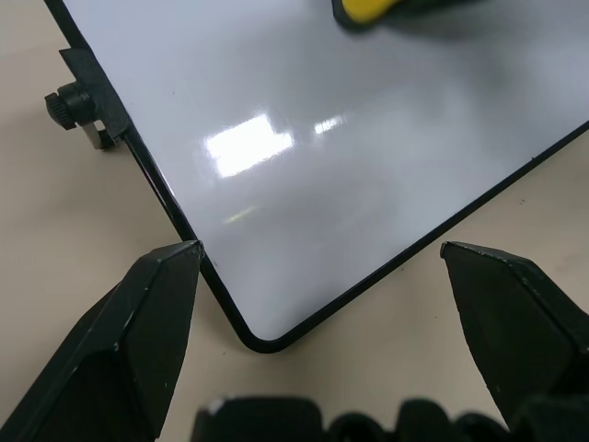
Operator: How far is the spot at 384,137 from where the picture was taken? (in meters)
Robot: 0.155 meters
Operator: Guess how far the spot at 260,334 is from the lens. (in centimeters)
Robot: 13.0 centimeters
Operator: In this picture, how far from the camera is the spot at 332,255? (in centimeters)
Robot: 14.2 centimeters
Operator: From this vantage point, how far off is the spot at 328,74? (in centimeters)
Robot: 14.9 centimeters
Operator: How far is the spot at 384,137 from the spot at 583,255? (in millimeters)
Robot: 115 millimeters
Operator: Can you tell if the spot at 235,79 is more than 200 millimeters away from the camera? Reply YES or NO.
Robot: NO
